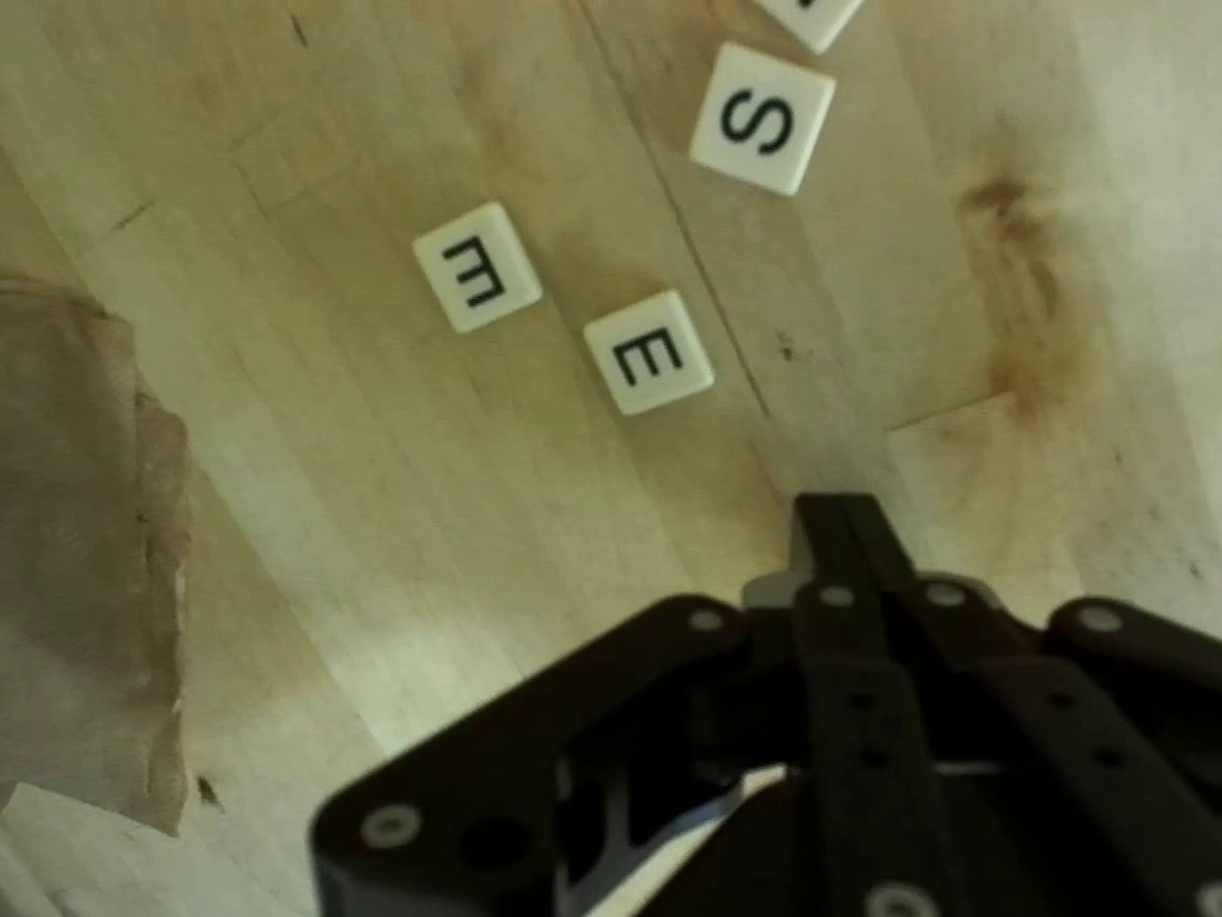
The camera sees the similar tile at a depth of 16.8 centimeters.
Side to side, the width of the similar tile is about 1.9 centimeters.
